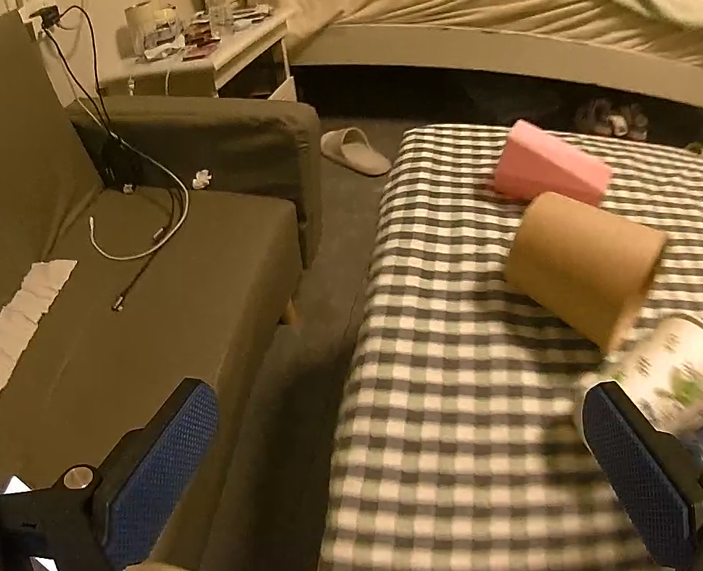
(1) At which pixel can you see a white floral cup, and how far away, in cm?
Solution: (x=668, y=374), 18.3 cm
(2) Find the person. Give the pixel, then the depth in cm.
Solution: I can't find the person in this picture.
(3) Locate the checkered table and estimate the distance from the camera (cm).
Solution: (x=452, y=341), 28.4 cm
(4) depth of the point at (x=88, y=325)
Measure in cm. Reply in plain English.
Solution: The camera is 59.1 cm from the point at (x=88, y=325).
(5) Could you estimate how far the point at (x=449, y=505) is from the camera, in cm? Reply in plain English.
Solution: 21.4 cm or so.
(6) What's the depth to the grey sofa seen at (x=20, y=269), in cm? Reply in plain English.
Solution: Looks like 66.1 cm.
